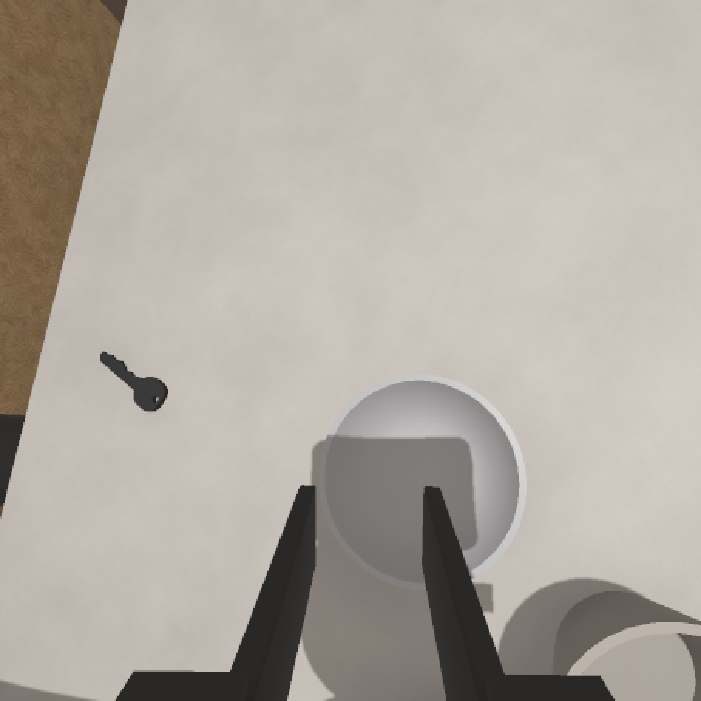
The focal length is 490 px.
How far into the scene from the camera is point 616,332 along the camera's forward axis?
0.229m

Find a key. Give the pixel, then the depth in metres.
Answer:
(138, 385), 0.289 metres

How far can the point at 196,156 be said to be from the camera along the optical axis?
31.1 centimetres

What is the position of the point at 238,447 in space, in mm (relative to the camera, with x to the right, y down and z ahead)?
(-60, 52, 270)

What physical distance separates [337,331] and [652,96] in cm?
20.2

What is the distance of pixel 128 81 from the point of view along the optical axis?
0.337 meters

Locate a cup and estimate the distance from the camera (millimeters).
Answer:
[687, 687], 196 millimeters

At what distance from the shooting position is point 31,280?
603 millimetres

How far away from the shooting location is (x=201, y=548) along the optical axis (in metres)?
0.265

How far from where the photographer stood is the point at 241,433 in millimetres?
271

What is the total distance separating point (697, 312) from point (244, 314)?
22.9 centimetres

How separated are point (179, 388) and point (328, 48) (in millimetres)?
223

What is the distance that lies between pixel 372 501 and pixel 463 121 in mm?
208

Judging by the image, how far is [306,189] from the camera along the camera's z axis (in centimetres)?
28.7

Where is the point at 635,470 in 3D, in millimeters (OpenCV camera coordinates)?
(128, 54, 218)

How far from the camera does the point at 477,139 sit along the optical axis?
0.265m

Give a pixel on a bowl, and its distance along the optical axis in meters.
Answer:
[409,456], 0.241 meters
